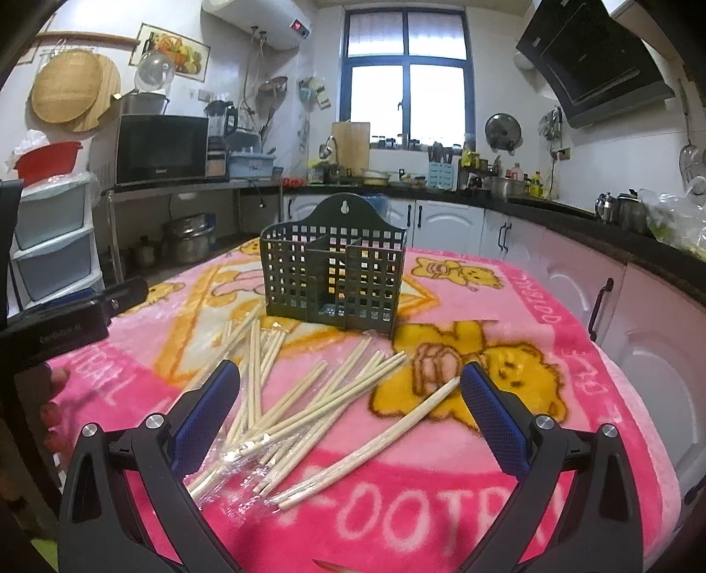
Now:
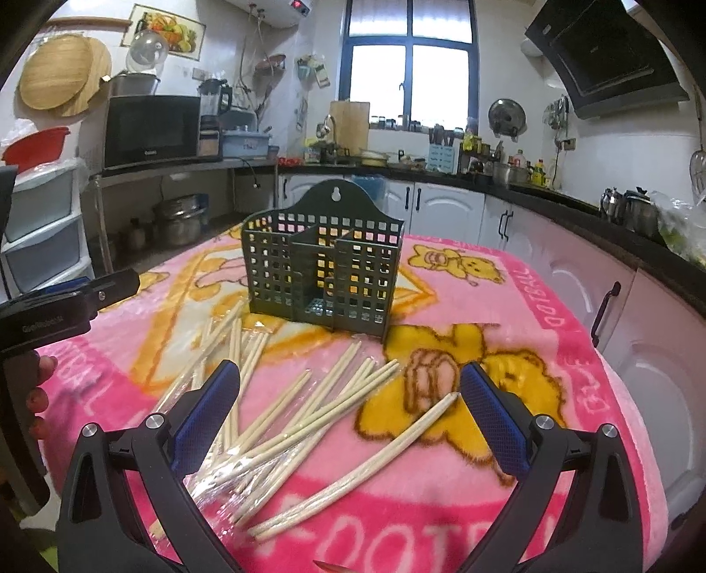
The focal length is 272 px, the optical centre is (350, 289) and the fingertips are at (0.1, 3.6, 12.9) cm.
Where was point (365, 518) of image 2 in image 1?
[381, 485]
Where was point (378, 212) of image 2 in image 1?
[383, 222]
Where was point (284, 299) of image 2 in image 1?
[300, 302]
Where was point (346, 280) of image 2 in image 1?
[356, 282]
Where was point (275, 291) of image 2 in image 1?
[291, 295]
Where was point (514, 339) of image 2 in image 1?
[513, 333]
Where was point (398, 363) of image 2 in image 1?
[405, 355]
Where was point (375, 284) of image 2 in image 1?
[382, 285]
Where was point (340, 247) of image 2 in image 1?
[350, 252]
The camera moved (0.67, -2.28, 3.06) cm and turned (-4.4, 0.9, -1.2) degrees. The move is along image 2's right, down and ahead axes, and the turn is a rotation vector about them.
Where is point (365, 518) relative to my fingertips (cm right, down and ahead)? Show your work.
Same point in image 1: (381, 485)
Lens distortion: too large to triangulate
Depth ≈ 11.8 cm
Right of the camera ≈ 0.8 cm
Down from the camera ≈ 13.6 cm
From the fingertips = (right, down, depth) - fingertips = (0.8, 13.6, 11.8) - (0.1, 3.6, 12.9) = (0.7, 10.0, -1.1) cm
Would the fingertips close on that exact spot? no
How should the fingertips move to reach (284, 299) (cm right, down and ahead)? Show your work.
Same point in image 1: (300, 302)
Lens distortion: small
Corrected for the turn = (300, 302) rotated by (4.4, -0.9, 1.2) degrees = (296, 280)
Disparity in y = 280 - 299 = -19 px
Pixels from centre = 280 - 289 = -9 px
Depth = (focal length * move down - pixels from centre * move ahead) / disparity = (272 * (-2.28) - (-9) * 3.06) / (-19) = (-620.16 - (-27.54)) / (-19) = -592.62 / (-19) = 31.2 cm
Right of the camera ≈ -7.8 cm
Down from the camera ≈ 1.2 cm
From the fingertips = (right, down, depth) - fingertips = (-7.8, 1.2, 31.2) - (0.1, 3.6, 12.9) = (-7.9, -2.4, 18.3) cm
Would the fingertips close on that exact spot? no
